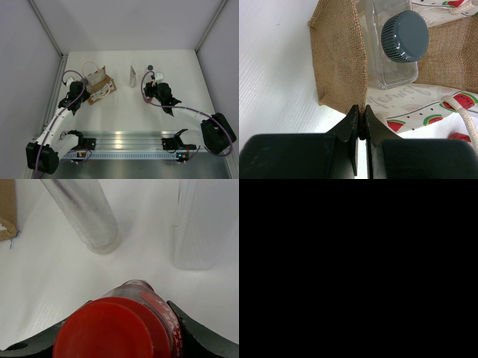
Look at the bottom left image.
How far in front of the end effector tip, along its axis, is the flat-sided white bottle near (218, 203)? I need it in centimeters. Approximately 4.6 cm.
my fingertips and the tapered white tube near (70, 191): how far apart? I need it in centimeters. Approximately 9.9 cm.
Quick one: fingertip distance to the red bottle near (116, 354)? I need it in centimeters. Approximately 8.7 cm.
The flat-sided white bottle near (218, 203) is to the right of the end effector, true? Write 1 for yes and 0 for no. 1
